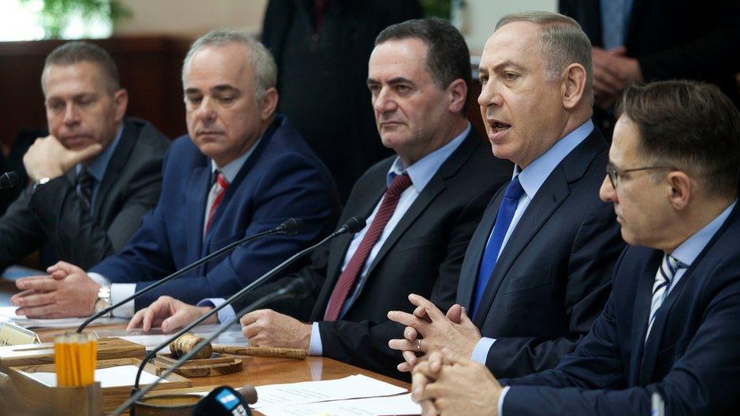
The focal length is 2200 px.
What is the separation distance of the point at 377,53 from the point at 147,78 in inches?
329

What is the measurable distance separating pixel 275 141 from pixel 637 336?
3668 mm

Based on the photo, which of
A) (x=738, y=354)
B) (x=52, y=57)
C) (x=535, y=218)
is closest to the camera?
(x=738, y=354)

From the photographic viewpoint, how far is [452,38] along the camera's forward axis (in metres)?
6.85

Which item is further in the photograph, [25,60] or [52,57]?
[25,60]

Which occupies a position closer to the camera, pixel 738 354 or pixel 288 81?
pixel 738 354

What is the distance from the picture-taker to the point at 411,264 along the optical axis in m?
6.23

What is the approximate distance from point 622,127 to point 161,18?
13560 mm

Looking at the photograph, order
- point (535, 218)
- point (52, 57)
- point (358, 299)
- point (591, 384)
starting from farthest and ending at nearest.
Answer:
point (52, 57) → point (358, 299) → point (535, 218) → point (591, 384)

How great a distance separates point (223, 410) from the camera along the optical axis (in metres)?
3.77

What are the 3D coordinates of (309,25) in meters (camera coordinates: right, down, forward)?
(-0.26, -0.77, 9.29)

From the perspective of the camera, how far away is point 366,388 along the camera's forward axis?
4.81 meters

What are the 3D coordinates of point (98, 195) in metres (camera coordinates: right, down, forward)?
(-1.07, -0.05, 8.71)

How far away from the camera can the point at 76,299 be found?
6.82m

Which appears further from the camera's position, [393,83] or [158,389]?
[393,83]

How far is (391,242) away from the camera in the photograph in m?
6.36

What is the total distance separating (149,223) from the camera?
8165 millimetres

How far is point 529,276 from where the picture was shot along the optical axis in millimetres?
5144

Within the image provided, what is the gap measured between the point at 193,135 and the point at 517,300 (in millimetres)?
2831

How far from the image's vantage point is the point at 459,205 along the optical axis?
20.5 ft

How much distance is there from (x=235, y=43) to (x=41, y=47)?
7.08 m

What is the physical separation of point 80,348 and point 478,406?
0.74 meters

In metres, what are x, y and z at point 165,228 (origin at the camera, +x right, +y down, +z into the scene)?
(-0.76, 0.08, 8.13)
